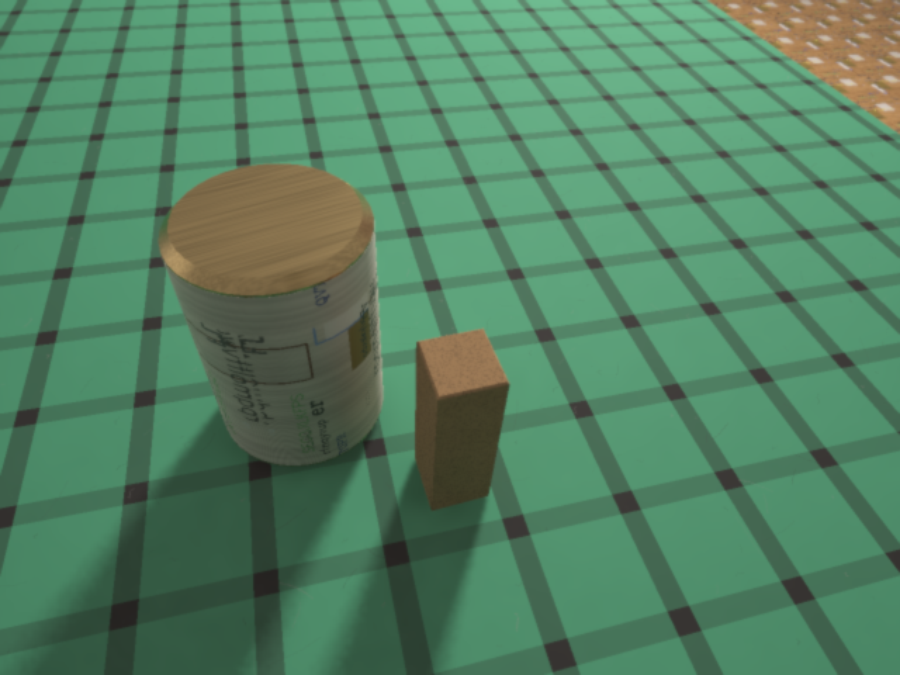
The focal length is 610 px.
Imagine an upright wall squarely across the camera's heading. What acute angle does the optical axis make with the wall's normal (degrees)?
47
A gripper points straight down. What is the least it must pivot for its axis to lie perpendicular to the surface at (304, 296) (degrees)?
89
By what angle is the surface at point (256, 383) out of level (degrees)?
90
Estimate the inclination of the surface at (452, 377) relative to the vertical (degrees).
90
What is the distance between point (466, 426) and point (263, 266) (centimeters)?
8.8
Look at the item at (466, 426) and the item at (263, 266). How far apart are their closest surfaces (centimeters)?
2.3
